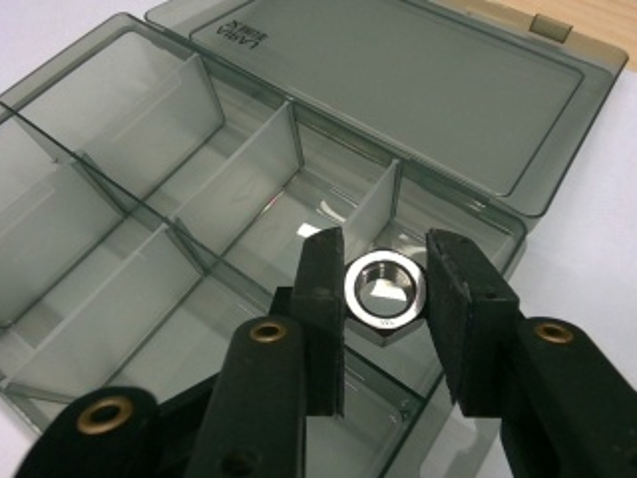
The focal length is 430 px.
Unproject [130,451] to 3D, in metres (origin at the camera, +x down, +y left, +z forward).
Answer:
(0.024, 0.022, 0.051)

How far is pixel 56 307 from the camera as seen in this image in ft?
0.58

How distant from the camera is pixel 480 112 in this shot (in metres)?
0.20

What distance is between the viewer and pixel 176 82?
0.18 meters

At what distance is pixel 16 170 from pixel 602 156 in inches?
10.21

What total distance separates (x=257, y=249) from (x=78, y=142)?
0.315 feet

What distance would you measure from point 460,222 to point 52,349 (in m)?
0.15

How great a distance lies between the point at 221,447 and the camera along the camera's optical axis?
0.154 ft

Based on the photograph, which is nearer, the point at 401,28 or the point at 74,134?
the point at 74,134

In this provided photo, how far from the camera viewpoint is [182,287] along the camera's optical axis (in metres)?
0.17

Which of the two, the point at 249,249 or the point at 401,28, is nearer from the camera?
the point at 249,249

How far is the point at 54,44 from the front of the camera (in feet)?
0.84

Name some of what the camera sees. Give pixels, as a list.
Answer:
- hex nut (383,289)

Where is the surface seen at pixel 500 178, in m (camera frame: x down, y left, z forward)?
(-0.027, -0.080, 0.185)

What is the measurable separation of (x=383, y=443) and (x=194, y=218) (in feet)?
0.33

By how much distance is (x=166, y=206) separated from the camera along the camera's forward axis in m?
0.20

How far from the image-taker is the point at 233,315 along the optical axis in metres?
0.17

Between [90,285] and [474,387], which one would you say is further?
[90,285]
